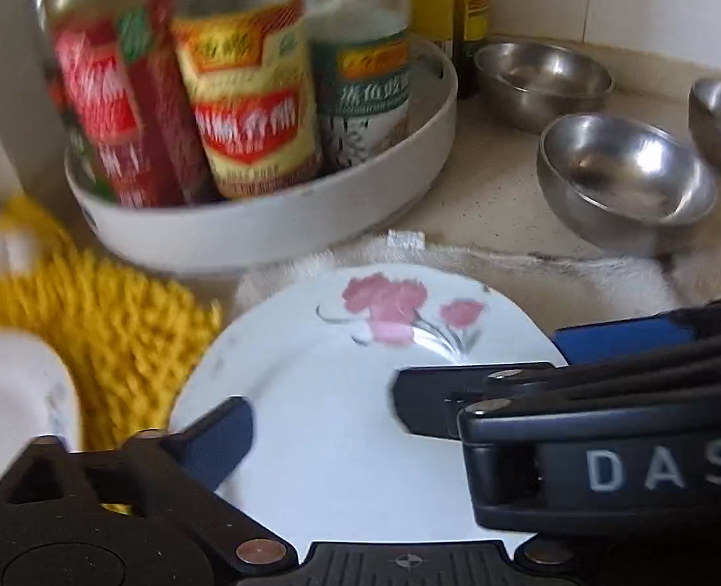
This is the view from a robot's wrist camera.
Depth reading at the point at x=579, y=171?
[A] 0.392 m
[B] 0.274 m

B

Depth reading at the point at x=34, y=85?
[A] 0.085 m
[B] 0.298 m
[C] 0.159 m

B

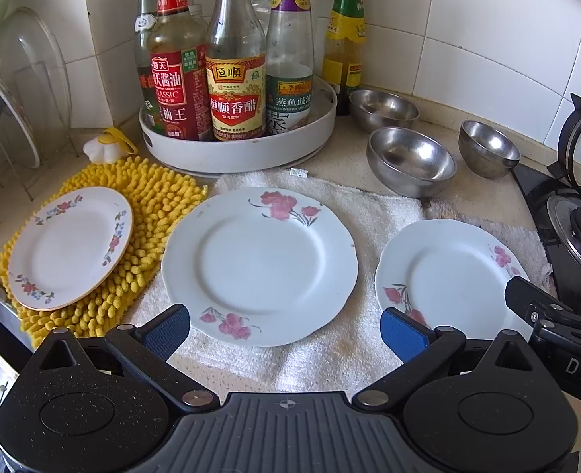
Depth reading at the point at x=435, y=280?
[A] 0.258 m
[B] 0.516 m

A

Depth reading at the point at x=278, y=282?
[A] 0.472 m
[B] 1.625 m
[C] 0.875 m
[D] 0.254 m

D

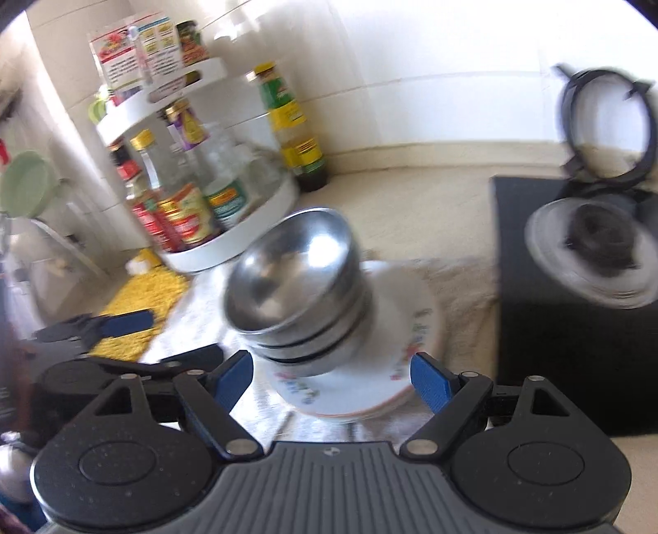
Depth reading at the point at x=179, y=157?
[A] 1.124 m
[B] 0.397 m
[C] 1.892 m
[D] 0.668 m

B

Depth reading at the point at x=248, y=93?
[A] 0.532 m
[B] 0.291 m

A

